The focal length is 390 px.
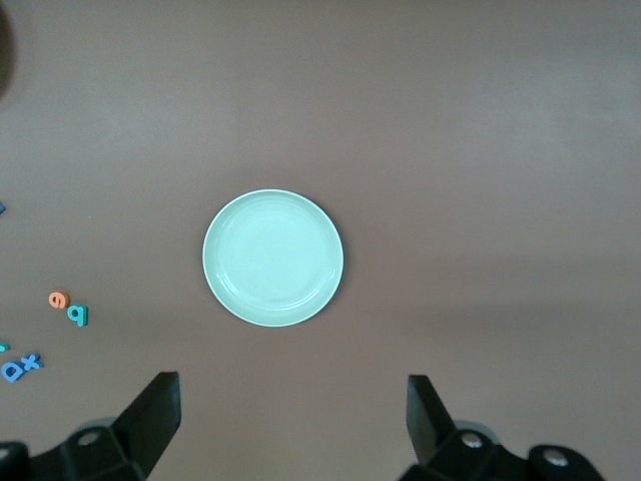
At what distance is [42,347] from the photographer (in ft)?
1.996

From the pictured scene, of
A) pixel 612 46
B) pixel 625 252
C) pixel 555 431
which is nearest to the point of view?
pixel 612 46

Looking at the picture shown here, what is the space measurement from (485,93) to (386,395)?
46.2 centimetres

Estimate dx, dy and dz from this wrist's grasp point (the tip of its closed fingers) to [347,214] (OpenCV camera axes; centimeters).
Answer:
(4.5, -9.8, 39.2)

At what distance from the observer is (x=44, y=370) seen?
61.5 cm

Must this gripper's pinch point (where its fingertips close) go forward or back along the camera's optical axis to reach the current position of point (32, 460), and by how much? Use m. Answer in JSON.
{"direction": "back", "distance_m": 0.061}

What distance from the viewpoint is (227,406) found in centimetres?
61.3

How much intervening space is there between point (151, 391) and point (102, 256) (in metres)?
0.525

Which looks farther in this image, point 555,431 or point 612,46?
point 555,431

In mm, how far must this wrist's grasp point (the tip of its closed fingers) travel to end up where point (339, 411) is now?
490

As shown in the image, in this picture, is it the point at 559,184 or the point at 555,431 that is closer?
the point at 559,184

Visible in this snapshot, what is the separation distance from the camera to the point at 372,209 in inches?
21.78

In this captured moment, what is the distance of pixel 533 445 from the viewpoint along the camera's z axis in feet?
1.971

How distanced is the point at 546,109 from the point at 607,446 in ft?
1.711

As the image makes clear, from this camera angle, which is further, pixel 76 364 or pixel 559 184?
pixel 76 364

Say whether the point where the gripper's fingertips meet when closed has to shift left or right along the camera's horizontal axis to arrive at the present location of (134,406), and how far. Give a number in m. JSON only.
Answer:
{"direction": "left", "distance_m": 0.049}

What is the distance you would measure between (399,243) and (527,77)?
0.281 m

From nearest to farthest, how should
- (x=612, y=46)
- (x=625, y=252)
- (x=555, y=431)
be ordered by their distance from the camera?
(x=612, y=46), (x=625, y=252), (x=555, y=431)

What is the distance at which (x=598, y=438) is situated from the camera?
0.596 metres

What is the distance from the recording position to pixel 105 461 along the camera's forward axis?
0.319ft

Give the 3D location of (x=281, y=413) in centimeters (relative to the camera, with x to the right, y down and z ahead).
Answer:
(-6.5, 27.1, 61.1)

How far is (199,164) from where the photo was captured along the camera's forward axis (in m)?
0.551

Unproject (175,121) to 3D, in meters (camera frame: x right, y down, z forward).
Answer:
(-0.207, -0.169, 0.542)

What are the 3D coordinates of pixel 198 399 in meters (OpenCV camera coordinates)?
(-0.198, 0.250, 0.613)

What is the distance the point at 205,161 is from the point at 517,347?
53.4cm

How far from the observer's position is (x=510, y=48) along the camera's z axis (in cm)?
51.2

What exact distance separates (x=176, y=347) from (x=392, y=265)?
1.163 ft
